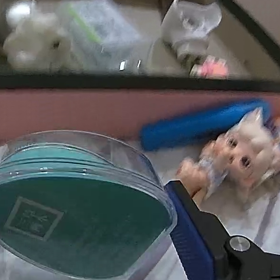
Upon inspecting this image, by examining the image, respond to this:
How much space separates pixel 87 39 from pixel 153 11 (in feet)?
0.56

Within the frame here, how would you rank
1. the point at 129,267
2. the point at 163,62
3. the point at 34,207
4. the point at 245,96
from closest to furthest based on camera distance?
the point at 34,207 → the point at 129,267 → the point at 245,96 → the point at 163,62

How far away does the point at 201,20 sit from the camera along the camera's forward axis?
284mm

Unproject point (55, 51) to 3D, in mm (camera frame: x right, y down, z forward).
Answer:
(-63, -67, 208)

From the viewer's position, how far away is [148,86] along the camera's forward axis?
179 millimetres

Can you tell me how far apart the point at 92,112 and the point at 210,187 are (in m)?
0.09

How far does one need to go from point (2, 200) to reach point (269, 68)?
0.945 feet

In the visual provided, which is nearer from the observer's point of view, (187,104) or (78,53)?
(187,104)

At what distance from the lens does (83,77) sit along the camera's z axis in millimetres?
161

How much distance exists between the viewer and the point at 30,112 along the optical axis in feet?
0.55

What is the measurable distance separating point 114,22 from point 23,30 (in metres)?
0.09

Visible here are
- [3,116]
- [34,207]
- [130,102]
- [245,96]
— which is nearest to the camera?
[34,207]

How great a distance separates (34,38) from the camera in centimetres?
19.2

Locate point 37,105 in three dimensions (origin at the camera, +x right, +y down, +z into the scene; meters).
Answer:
(-0.060, -0.020, 0.163)

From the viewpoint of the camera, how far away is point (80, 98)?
0.17 m

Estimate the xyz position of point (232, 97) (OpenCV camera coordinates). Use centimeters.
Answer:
(6.9, -2.9, 20.8)

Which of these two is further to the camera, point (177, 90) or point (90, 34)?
point (90, 34)

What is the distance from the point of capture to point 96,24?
0.777 feet

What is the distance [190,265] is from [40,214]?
0.05 meters

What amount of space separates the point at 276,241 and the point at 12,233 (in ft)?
0.61

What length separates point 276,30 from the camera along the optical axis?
164.2 cm

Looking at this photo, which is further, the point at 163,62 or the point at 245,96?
the point at 163,62

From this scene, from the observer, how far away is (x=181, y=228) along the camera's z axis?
0.327ft
